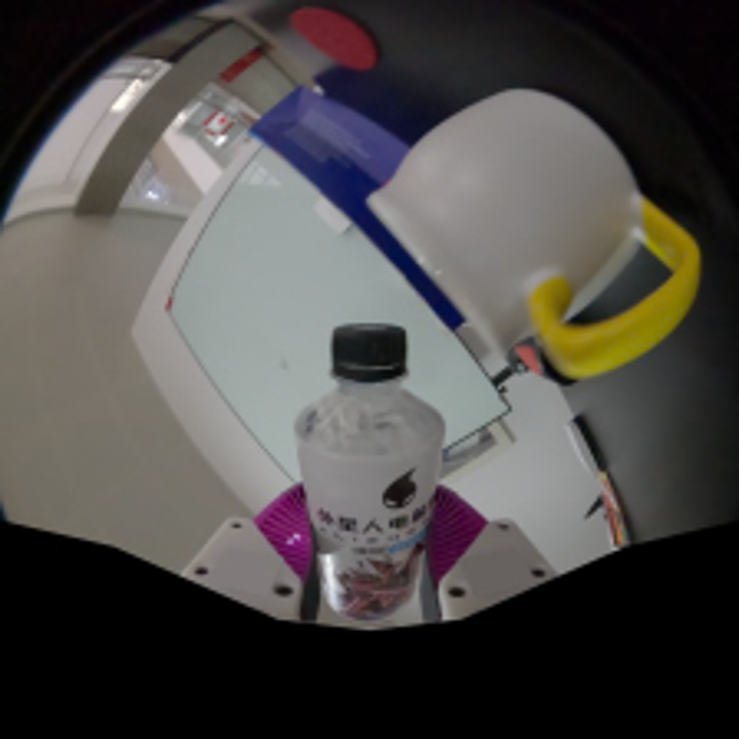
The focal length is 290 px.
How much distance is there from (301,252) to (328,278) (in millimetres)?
126

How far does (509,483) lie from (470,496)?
22.2 centimetres

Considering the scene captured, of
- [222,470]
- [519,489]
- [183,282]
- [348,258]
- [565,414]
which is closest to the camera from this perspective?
[348,258]

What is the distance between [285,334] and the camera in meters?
0.933

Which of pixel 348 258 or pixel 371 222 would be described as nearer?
pixel 371 222

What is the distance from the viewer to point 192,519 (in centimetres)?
137.9

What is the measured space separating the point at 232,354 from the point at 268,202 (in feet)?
1.930

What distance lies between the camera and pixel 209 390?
5.118 feet

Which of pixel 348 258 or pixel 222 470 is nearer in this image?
pixel 348 258

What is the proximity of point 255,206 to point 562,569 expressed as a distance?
2792 millimetres

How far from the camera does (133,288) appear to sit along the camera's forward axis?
2006 millimetres

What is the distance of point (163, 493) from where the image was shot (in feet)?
4.328

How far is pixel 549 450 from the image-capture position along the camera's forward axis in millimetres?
1202

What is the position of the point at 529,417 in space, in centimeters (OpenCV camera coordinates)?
(74.7, 22.8, 119.2)

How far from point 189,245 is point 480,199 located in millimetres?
1878

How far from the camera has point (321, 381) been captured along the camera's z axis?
94.0 centimetres

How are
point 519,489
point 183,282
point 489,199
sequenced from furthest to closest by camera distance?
point 519,489 → point 183,282 → point 489,199

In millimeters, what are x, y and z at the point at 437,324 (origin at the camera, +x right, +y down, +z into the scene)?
(183, -119, 770)

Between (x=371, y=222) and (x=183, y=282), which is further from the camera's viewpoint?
(x=183, y=282)

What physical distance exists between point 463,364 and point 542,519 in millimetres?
1277

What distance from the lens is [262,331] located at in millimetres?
961

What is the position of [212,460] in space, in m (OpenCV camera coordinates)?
(-1.089, 0.635, 1.713)

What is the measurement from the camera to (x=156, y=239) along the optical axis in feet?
8.535
